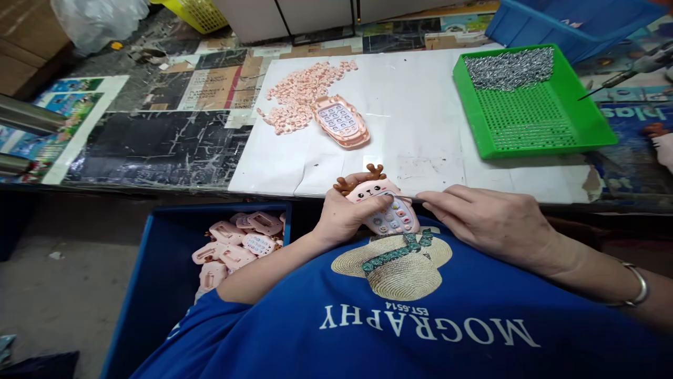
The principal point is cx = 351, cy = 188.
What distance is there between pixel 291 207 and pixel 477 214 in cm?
39.1

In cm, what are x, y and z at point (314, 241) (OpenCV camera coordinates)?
(-4.5, 8.5, 20.1)

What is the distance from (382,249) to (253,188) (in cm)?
24.6

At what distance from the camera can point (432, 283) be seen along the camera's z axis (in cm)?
14.2

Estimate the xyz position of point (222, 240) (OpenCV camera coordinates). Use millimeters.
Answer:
(-418, 219, 536)

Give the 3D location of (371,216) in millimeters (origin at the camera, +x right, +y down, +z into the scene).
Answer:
(25, 46, 209)

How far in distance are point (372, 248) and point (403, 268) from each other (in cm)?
4.1

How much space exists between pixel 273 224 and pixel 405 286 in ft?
1.65

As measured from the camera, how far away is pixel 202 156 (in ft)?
1.05

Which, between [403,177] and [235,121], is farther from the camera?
[235,121]

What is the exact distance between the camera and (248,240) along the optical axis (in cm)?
52.8

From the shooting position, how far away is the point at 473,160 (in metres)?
0.26

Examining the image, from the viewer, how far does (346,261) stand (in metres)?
0.17

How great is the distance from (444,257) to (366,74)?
43.4 cm

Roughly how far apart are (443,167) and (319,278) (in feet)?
0.84

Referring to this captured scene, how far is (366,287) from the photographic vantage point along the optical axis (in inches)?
5.59

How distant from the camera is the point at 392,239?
0.655ft

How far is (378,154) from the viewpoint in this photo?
282 mm

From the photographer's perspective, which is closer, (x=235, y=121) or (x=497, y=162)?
(x=497, y=162)

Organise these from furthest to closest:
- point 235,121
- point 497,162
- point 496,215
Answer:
point 235,121 > point 497,162 > point 496,215

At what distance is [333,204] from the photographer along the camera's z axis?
203 millimetres

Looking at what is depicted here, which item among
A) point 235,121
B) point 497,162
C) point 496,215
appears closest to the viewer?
point 496,215
